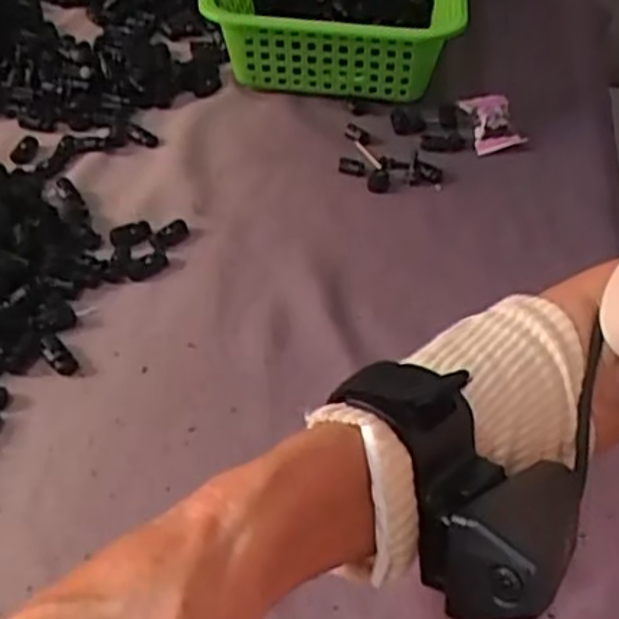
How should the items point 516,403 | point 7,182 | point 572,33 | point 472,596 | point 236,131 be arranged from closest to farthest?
1. point 472,596
2. point 516,403
3. point 7,182
4. point 236,131
5. point 572,33

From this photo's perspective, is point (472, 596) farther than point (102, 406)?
No

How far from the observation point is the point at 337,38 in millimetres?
662

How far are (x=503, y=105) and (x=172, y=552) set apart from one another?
57.8cm

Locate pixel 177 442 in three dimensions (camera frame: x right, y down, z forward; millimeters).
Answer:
(-71, 72, 446)

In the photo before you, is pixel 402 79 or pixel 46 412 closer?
pixel 46 412

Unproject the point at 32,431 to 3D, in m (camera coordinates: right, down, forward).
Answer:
(-0.150, 0.066, 0.450)

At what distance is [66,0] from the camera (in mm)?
855

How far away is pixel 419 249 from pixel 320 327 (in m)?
0.11

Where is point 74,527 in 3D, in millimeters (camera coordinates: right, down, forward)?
(-113, 105, 402)

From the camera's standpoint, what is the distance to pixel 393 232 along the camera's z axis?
59.4 cm

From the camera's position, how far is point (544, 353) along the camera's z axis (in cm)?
31.4

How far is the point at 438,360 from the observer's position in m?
0.30

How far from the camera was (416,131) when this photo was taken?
0.69 m

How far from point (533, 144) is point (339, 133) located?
0.527ft

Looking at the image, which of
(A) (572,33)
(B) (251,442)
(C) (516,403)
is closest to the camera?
(C) (516,403)

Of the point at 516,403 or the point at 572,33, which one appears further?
the point at 572,33

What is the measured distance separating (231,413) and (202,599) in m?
0.27

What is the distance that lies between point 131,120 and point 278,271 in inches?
8.52

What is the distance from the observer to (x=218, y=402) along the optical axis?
46.8 cm

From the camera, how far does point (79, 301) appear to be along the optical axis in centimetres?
51.9

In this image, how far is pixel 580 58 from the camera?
1053 mm

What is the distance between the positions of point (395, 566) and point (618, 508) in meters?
0.20
